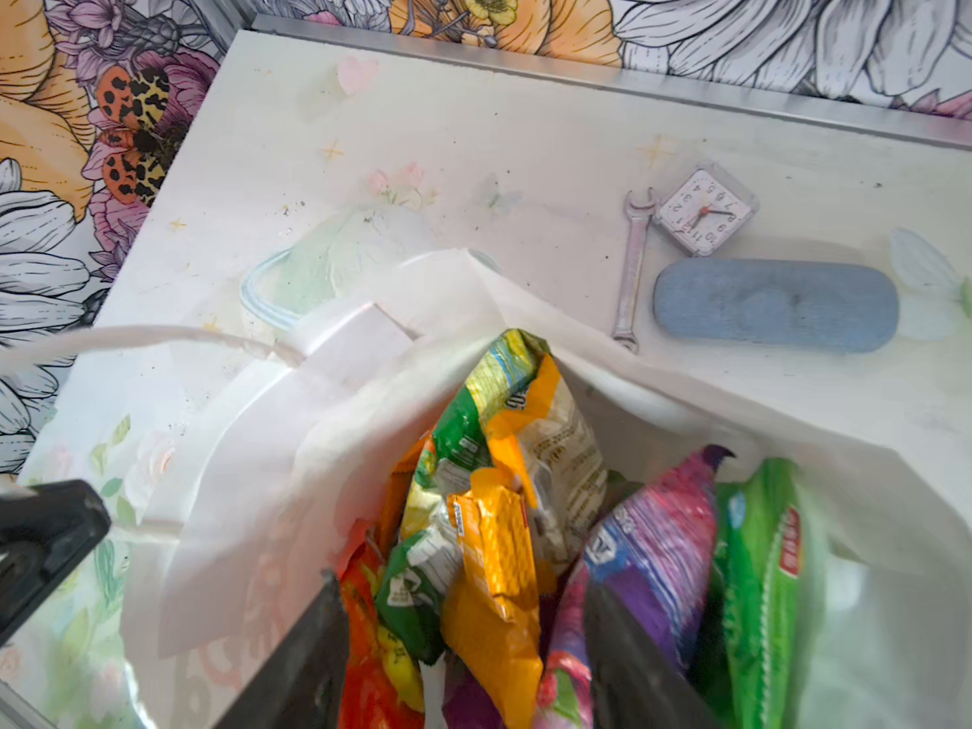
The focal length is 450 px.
Prompt: Poking the blue-grey oval case seen at (798, 304) so it moves away from the image's vertical centre line: left or right side?
A) left
B) right
Response: A)

Prompt: Which half of a mirrored copy of this photo contains the blue-grey oval case seen at (798, 304), right or left?
A) left
B) right
Response: A)

